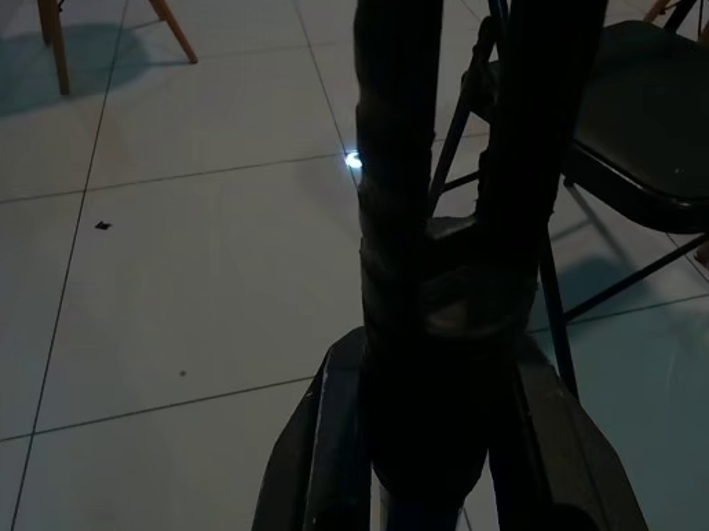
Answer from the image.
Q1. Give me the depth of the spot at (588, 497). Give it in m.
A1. 0.065 m

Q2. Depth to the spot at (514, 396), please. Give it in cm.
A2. 7.6 cm

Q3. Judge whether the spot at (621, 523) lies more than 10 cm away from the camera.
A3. No

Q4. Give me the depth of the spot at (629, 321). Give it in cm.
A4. 86.0 cm

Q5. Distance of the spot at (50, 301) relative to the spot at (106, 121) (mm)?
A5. 474 mm

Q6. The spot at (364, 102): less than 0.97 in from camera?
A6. No

